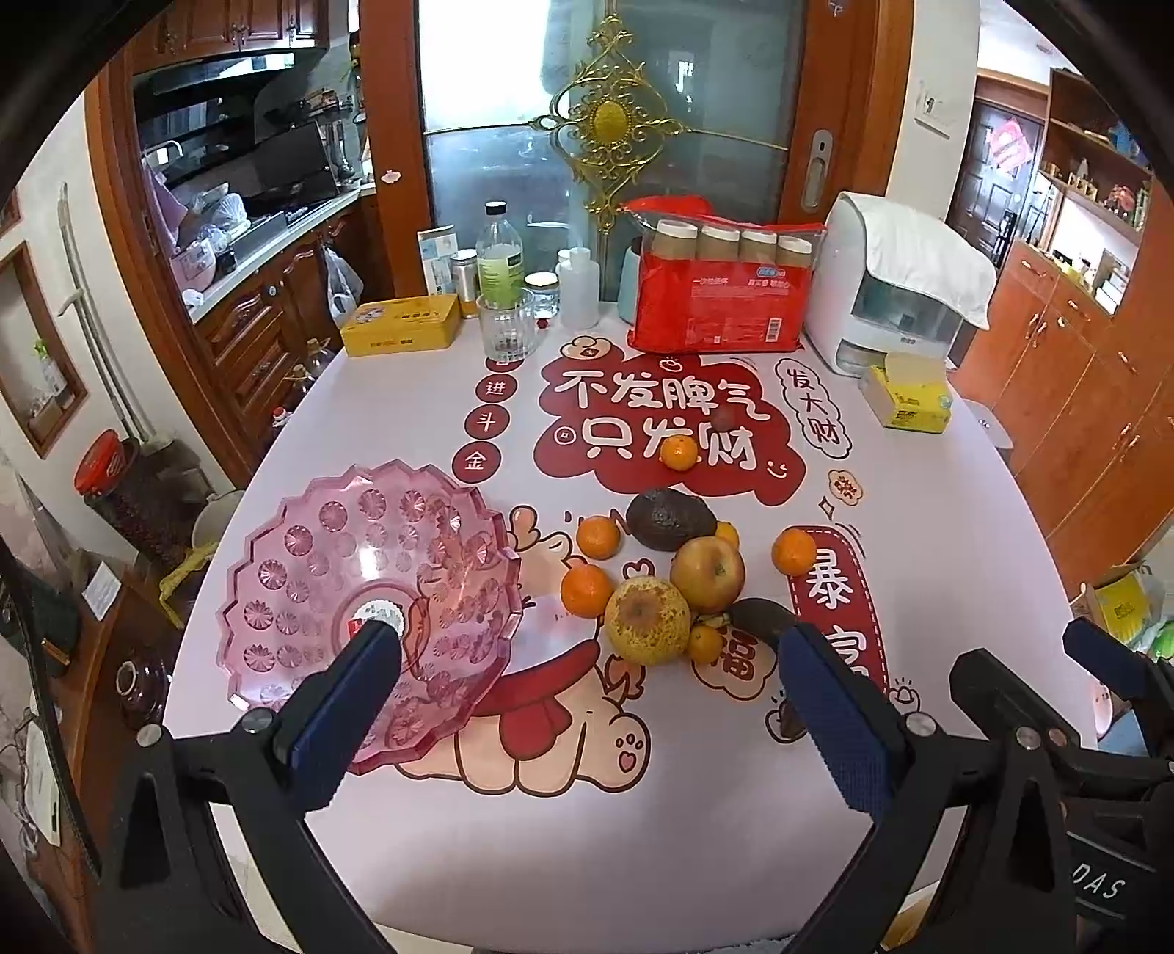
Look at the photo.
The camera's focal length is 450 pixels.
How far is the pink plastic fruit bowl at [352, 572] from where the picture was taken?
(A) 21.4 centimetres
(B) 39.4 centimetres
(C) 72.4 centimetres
B

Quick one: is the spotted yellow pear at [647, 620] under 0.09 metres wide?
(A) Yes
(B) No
A

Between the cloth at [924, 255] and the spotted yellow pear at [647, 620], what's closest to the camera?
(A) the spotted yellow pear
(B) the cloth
A

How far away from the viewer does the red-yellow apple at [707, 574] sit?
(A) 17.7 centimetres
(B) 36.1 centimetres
B

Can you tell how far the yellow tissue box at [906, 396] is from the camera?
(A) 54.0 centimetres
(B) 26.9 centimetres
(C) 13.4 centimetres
A

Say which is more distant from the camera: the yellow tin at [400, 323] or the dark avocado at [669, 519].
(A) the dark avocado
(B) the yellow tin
B

